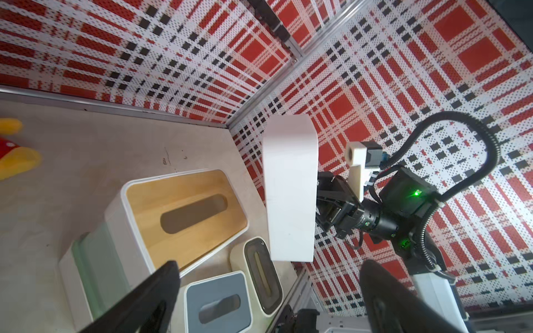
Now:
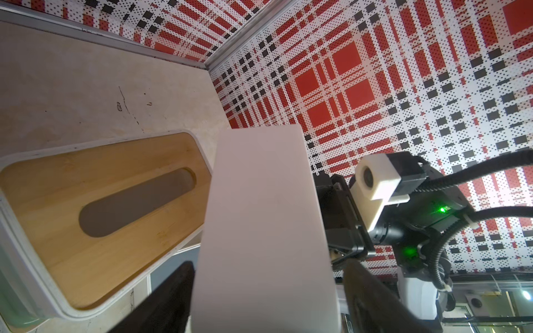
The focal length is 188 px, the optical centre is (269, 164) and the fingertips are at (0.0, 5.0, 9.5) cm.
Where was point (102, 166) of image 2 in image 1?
[171, 190]
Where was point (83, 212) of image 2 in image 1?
[162, 217]
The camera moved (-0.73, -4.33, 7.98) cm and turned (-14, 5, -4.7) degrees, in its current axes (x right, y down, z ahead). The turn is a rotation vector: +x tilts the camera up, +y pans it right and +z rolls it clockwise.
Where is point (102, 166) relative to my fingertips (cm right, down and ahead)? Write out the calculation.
In image 1: (171, 190)
Lens distortion: small
Without the rotation = (171, 190) rotated by (14, -5, 4.7) degrees = (149, 135)
Shift in x = 149 - 102 = 47 px
Pixels from centre = 149 - 269 = -120 px
Depth = (focal length × move right - pixels from centre × move ahead) / shift = (188 × (-0.73) - (-120) × 7.98) / 47 = (-137.24 - (-957.6)) / 47 = 820.36 / 47 = 17.5 cm
Right of the camera ≈ -15.7 cm
Down from the camera ≈ 0.2 cm
From the fingertips = (right, down, depth) - fingertips = (-15.7, 0.2, 17.5) - (0.0, 5.0, 9.5) = (-15.7, -4.8, 8.0) cm
Between the fingers? no
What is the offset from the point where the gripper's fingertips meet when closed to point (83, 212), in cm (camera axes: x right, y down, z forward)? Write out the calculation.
In image 1: (162, 217)
Lens distortion: small
Without the rotation = (162, 217) rotated by (14, -5, 4.7) degrees = (141, 162)
Shift in x = 141 - 83 = 58 px
Pixels from centre = 141 - 269 = -128 px
Depth = (focal length × move right - pixels from centre × move ahead) / shift = (188 × (-0.73) - (-128) × 7.98) / 58 = (-137.24 - (-1021.44)) / 58 = 884.2 / 58 = 15.2 cm
Right of the camera ≈ -15.1 cm
Down from the camera ≈ 3.6 cm
From the fingertips = (right, down, depth) - fingertips = (-15.1, 3.6, 15.2) - (0.0, 5.0, 9.5) = (-15.1, -1.4, 5.7) cm
Between the fingers? no
